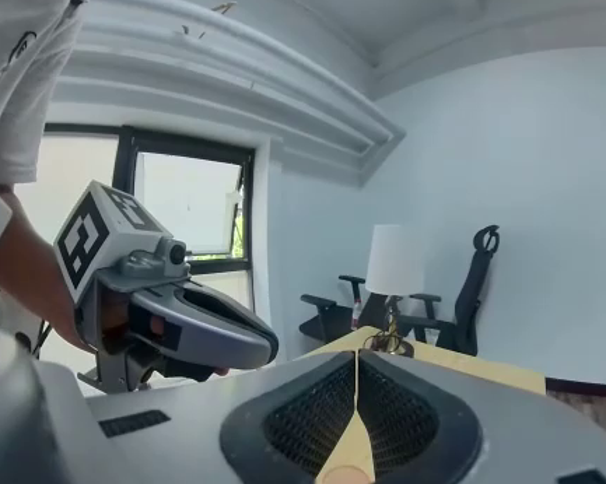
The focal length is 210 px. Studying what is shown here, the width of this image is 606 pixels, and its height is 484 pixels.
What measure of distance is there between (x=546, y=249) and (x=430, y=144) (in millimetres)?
1181

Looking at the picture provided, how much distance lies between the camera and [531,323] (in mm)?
804

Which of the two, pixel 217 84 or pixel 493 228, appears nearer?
pixel 493 228

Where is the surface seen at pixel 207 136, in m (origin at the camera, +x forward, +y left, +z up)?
(1.429, 0.701, 0.740)

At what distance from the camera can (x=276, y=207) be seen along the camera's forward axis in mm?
1502

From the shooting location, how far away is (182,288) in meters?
0.174

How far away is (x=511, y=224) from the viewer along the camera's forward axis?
94.7cm

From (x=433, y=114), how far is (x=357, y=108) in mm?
676

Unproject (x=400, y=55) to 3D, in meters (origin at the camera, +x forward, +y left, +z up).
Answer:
(1.654, -0.912, 2.015)

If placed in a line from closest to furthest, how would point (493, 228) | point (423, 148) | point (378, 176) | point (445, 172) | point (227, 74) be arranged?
point (493, 228) < point (227, 74) < point (445, 172) < point (423, 148) < point (378, 176)

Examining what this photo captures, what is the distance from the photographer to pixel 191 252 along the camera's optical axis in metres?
1.672

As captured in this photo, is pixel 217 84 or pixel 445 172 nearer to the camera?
pixel 217 84

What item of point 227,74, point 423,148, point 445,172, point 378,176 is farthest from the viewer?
point 378,176

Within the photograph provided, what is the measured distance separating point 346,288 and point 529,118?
2.021m

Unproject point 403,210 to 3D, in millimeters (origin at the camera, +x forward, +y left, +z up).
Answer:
(1646, -846, 277)

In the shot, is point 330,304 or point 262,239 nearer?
point 330,304

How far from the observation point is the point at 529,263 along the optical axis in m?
0.844

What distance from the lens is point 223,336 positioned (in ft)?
0.421

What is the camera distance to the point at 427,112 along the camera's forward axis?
143.5 centimetres

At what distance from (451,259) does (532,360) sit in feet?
3.124

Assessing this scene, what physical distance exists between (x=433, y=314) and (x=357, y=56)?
2.734 metres

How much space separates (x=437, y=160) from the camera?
1.386 metres

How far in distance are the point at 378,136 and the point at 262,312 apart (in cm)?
180.7
